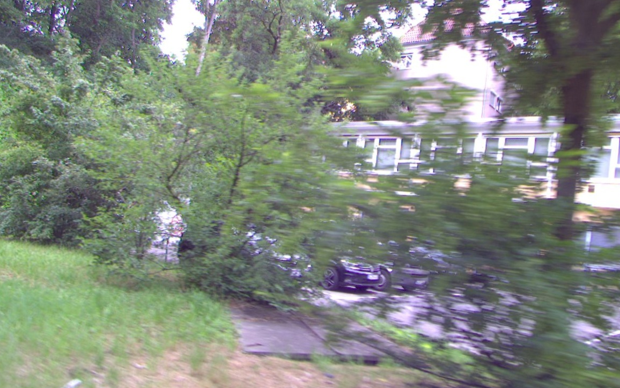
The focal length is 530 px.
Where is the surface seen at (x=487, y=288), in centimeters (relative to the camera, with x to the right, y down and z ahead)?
(113, 58, 324)

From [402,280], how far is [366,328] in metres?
5.58

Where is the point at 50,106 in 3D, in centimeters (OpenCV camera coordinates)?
(-642, -205, 1401)

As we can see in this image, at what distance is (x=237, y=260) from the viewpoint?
8341 mm

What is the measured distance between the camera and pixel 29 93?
15.2m

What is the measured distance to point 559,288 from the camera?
267cm

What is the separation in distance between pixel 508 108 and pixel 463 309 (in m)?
1.66

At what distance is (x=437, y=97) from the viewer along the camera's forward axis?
6.86 feet

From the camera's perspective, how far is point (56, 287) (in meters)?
7.87

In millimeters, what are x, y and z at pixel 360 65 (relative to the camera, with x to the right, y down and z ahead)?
(231, -554, 2421)

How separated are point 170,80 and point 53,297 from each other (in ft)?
13.0

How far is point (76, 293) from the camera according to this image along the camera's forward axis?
24.1 feet

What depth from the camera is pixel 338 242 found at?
2.47 meters

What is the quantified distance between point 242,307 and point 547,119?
531 cm

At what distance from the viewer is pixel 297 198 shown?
143 inches

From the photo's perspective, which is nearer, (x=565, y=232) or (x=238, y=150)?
(x=565, y=232)

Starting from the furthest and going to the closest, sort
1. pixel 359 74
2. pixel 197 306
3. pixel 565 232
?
pixel 197 306 > pixel 565 232 > pixel 359 74

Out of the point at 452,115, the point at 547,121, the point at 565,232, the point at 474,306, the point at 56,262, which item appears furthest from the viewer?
the point at 56,262

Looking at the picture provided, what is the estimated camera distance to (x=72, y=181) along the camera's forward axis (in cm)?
1334

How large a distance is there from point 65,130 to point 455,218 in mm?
13904

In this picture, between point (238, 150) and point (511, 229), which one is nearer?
point (511, 229)

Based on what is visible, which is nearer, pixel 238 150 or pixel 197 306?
pixel 197 306

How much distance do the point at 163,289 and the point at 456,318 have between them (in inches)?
267
